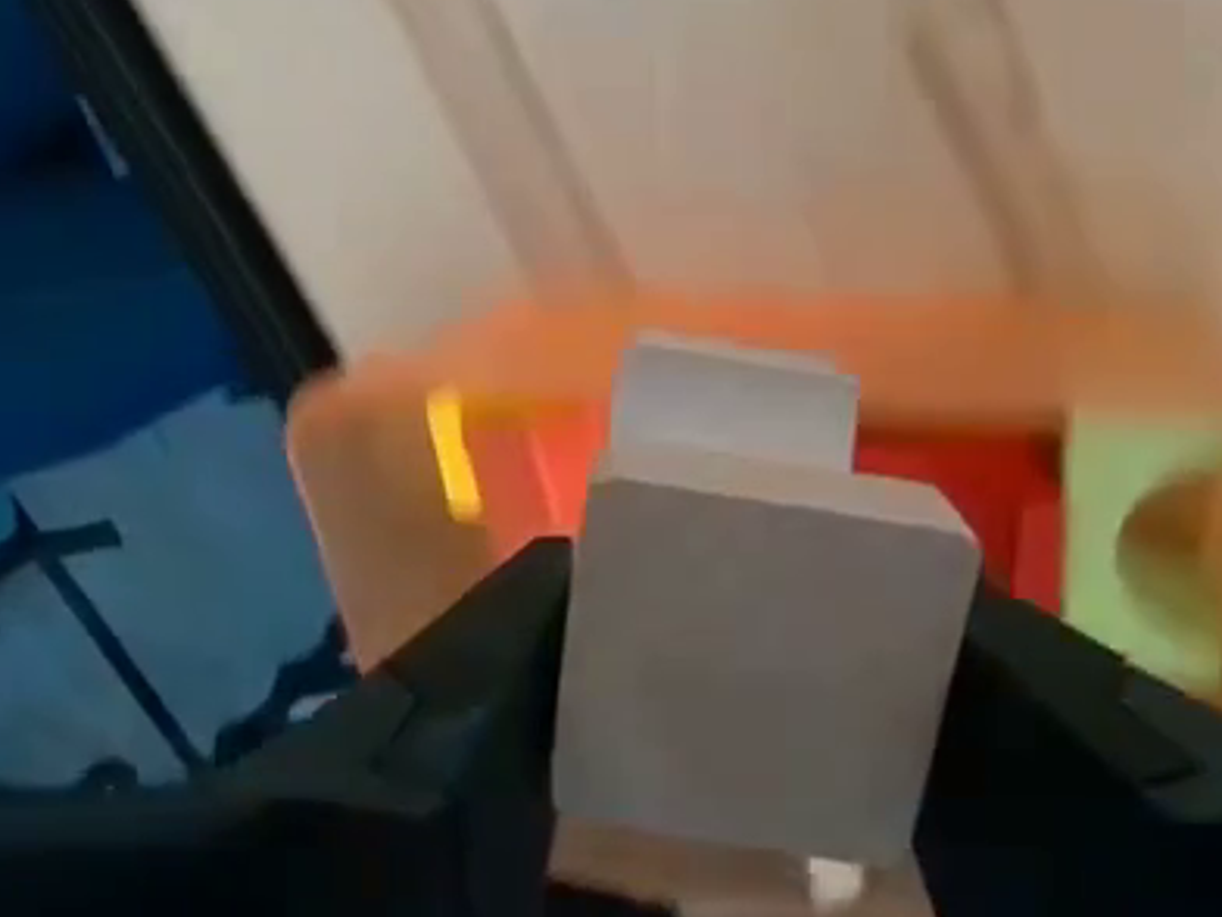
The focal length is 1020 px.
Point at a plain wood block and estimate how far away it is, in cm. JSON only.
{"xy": [771, 578], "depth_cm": 8.0}
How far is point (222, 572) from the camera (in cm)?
164.4
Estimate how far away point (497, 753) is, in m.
0.066
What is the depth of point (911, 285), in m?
0.214
